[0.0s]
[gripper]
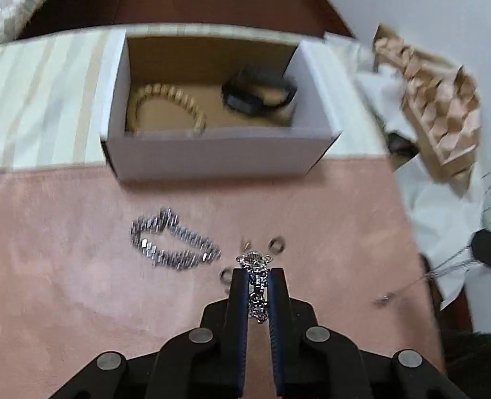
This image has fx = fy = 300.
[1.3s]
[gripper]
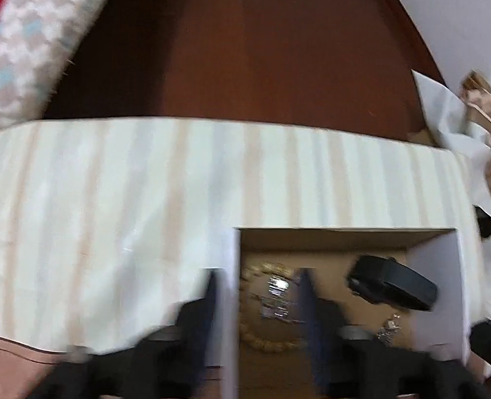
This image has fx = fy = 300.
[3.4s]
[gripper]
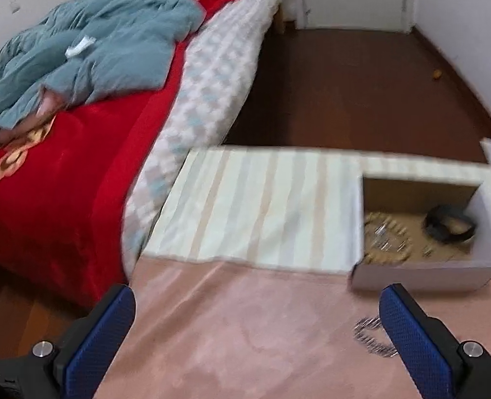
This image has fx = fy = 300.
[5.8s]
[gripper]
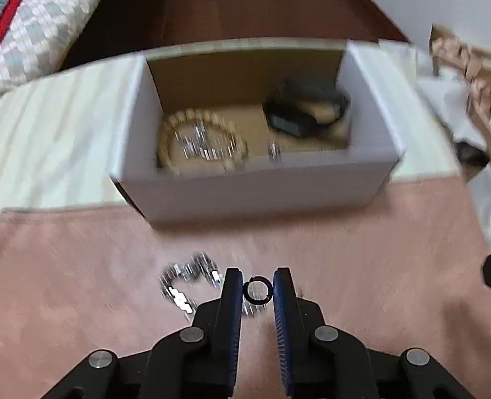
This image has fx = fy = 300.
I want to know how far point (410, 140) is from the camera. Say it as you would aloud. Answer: twenty-six centimetres
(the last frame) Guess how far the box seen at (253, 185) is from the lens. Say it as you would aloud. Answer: nineteen centimetres
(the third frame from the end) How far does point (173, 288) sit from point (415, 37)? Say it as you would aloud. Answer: one hundred thirty-six centimetres
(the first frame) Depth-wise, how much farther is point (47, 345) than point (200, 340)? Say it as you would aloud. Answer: ten centimetres
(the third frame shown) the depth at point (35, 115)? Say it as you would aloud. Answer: sixty-two centimetres
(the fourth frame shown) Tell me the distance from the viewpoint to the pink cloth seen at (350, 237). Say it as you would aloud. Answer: twenty-two centimetres
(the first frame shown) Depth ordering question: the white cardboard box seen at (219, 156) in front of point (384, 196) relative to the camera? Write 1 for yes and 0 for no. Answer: 1
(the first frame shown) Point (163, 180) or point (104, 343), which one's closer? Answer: point (104, 343)
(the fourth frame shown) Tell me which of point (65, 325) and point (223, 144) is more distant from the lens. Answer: point (223, 144)
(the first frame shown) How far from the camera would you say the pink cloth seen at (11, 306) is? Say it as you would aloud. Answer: eighteen centimetres
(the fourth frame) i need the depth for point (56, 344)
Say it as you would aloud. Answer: eighteen centimetres
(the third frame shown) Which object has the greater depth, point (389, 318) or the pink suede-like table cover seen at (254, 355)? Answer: the pink suede-like table cover seen at (254, 355)
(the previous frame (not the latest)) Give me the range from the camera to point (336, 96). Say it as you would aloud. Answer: one hundred thirty-six centimetres
